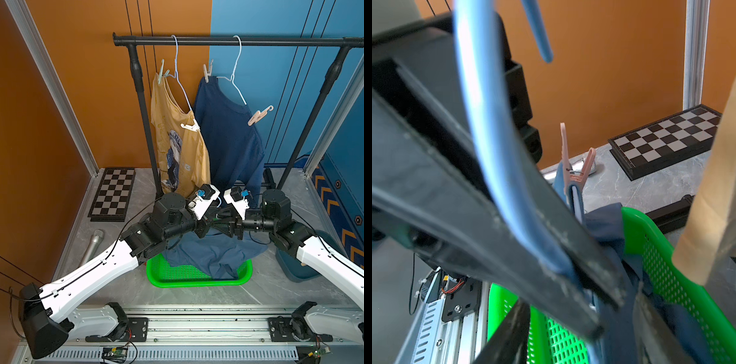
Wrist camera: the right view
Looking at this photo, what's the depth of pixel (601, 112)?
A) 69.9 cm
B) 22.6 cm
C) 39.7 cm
A

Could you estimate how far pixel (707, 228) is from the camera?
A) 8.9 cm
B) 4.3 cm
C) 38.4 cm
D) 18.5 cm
A

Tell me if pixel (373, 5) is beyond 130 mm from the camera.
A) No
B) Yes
A

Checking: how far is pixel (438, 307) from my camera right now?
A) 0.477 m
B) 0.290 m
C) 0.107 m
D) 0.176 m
A

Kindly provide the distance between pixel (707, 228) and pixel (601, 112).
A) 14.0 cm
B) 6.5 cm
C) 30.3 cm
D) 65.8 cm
D

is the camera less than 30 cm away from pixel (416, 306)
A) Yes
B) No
B

